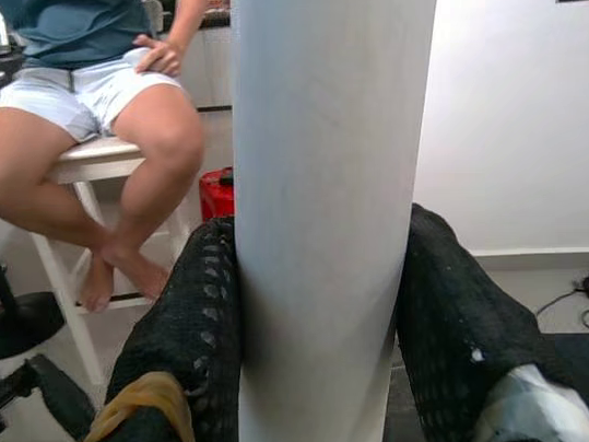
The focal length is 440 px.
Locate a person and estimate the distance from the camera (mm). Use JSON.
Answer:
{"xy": [90, 72], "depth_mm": 947}

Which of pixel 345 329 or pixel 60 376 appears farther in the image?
pixel 60 376

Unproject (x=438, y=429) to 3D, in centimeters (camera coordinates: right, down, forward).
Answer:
(2.2, 3.1, 6.6)

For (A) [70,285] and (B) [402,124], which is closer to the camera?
(B) [402,124]

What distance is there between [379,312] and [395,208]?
0.020m

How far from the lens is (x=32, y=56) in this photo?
936 millimetres

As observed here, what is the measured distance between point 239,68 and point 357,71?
0.018 m

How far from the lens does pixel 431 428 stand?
69mm

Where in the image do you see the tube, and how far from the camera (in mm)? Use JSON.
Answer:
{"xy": [328, 190], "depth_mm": 67}

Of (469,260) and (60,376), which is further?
(60,376)

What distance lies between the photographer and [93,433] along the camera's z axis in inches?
2.34

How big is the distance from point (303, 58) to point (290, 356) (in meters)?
0.050

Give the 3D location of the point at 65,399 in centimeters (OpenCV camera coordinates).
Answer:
(-10.9, 8.5, 20.3)

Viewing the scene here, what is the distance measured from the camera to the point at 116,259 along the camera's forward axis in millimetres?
1017

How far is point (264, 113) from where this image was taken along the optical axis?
6.6 centimetres

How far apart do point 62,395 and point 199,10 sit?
988 mm

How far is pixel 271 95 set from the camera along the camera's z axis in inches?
2.53

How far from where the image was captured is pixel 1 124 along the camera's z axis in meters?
0.821

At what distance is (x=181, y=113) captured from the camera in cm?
90.6
